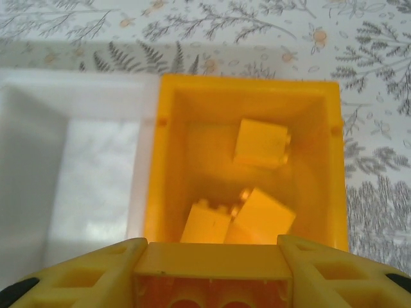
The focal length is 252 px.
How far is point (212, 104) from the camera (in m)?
0.191
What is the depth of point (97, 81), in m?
0.172
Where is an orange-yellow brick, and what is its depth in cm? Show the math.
Location: (209, 271)
Endpoints: (135, 275), (291, 275)
Size in pixels = 291 - 135 = 156 px
Actual size: about 4.6 cm
Depth = focal length * actual size / size in pixels = 252 * 4.6 / 156 = 7.4 cm
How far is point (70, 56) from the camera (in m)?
0.266
